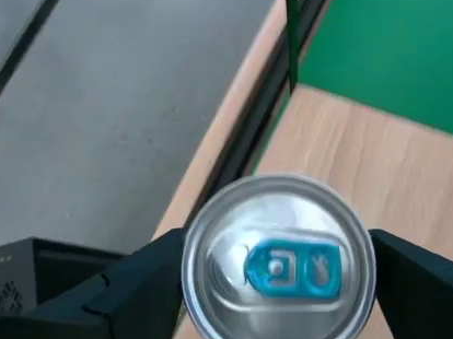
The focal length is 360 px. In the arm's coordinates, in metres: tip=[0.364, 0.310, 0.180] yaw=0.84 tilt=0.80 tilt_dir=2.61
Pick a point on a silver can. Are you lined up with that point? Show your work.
Silver can: pixel (279, 267)
Where the gripper would land if lowered straight down: (277, 245)
Error right in the image ~ 0.002 m
Error up in the image ~ -0.010 m
Image right, in the arm's axes = (cos(yaw), sin(yaw)) = (cos(0.84), sin(0.84)) = (0.667, 0.745)
Image up, in the arm's axes = (-sin(yaw), cos(yaw)) = (-0.745, 0.667)
Move = error right * image right + error up * image up = 0.002 * (0.667, 0.745) + (-0.010) * (-0.745, 0.667) = (0.009, -0.005) m
New position = tip + move = (0.364, 0.310) + (0.009, -0.005) = (0.373, 0.305) m
Length of the move = sqrt(0.009**2 + (-0.005)**2) = 0.010 m
Lined up (within 0.02 m)? 0.010 < 0.02, so yes
